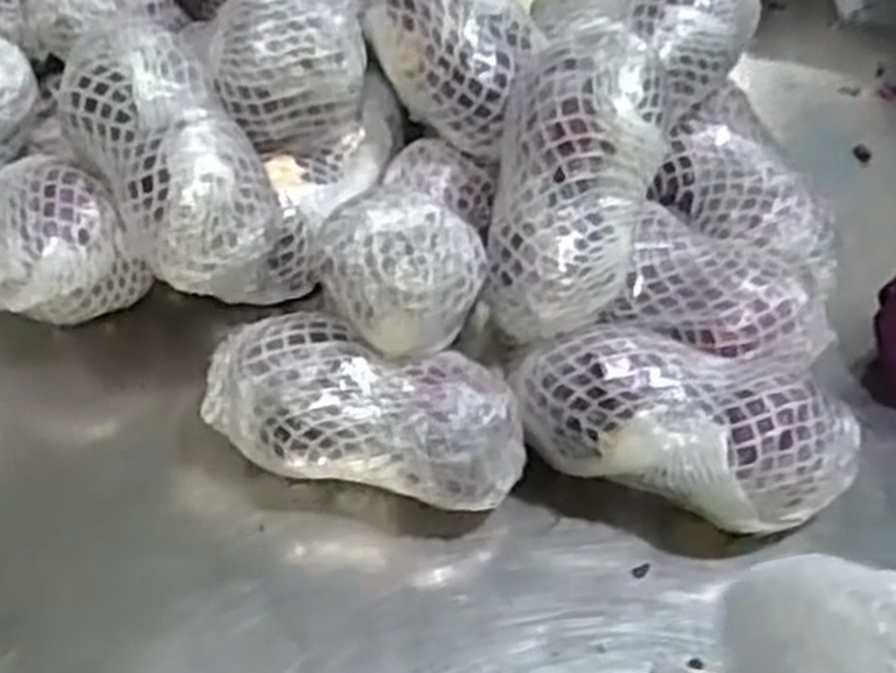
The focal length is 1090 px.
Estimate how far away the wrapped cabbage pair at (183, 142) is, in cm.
64.3
